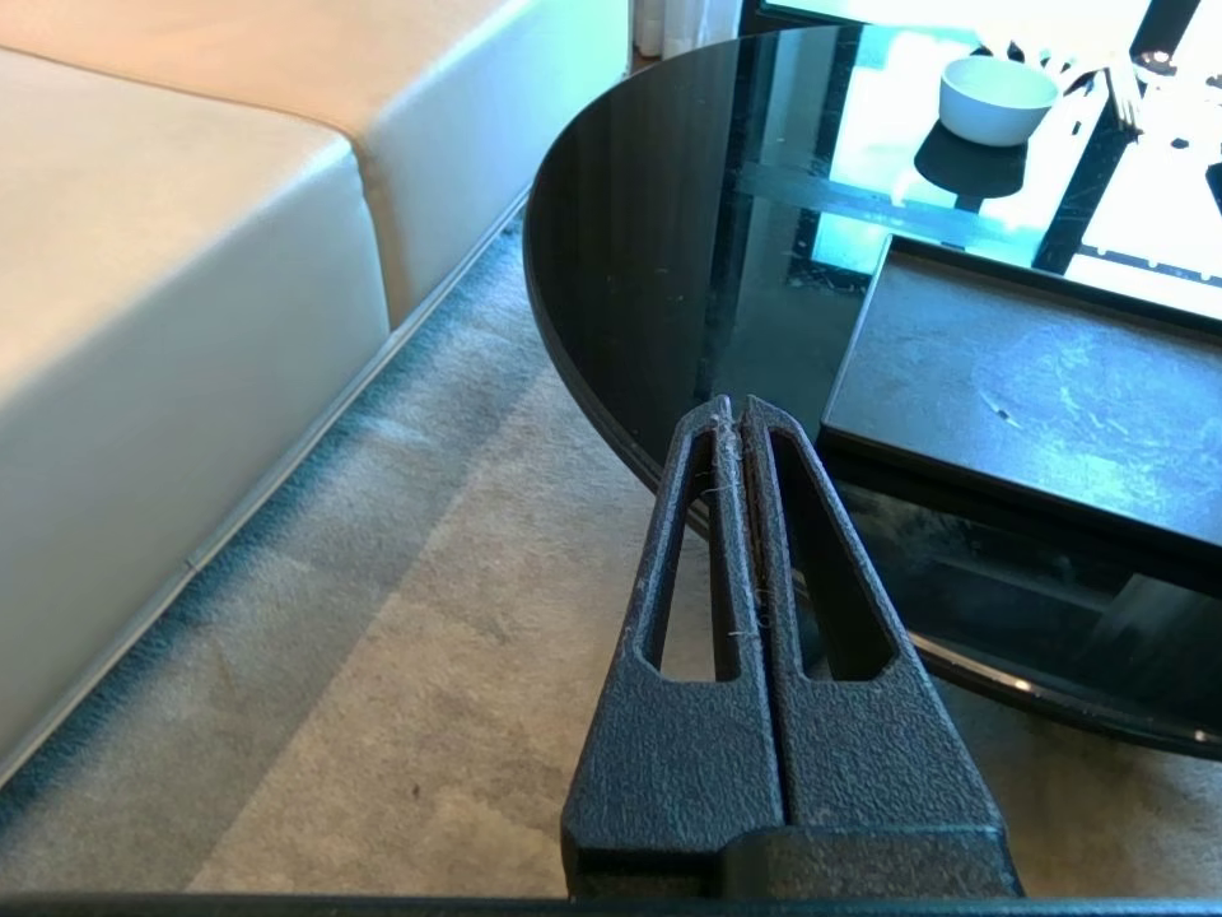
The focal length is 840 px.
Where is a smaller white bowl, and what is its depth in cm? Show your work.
Pixel: (994, 101)
Edges: (940, 90), (1046, 113)
Apparent span = sqrt((1046 - 940)^2 + (113 - 90)^2) = 108 px
Actual span ≈ 10.1 cm
Distance = focal length * actual span / apparent span = 840 * 10.1 / 108 = 78.6 cm
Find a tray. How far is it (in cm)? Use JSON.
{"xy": [1122, 419], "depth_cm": 54.2}
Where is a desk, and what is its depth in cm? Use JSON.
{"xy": [639, 254], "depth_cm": 65.1}
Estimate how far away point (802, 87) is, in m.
0.876
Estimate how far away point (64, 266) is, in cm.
62.2
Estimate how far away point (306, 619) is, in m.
0.906
